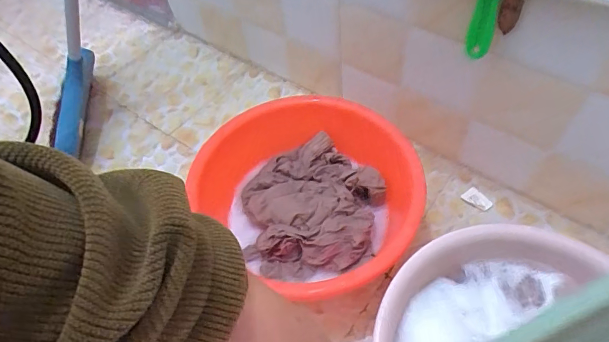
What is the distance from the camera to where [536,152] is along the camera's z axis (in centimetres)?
75.4

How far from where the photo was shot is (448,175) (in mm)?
868

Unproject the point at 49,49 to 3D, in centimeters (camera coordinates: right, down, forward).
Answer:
(-73.6, -35.2, 120.3)

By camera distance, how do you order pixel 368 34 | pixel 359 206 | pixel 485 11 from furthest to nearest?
pixel 368 34
pixel 359 206
pixel 485 11

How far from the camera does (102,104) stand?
1080 millimetres

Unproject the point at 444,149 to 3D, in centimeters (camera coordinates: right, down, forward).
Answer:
(29.9, -4.6, 86.6)

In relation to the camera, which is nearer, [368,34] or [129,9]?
[368,34]

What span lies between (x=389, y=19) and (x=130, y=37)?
32.30 inches

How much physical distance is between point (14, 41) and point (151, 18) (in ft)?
1.484

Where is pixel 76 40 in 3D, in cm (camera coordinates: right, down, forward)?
(-49.2, -28.3, 89.7)

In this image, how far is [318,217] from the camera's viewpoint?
0.759m

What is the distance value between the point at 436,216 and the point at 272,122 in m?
0.376

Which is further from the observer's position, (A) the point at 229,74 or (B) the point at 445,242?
(A) the point at 229,74

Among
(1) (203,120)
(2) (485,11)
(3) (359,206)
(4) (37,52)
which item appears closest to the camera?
(2) (485,11)

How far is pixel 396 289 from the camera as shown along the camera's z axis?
22.99 inches

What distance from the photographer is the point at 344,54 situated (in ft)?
3.317

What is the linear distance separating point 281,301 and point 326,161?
0.544 metres

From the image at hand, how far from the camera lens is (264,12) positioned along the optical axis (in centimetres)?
101.6

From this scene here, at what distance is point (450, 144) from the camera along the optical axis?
852mm

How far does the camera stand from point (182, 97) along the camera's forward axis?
1.069m

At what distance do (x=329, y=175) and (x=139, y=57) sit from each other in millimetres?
701

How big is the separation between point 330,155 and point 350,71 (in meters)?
0.217

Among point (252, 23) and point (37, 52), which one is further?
point (37, 52)
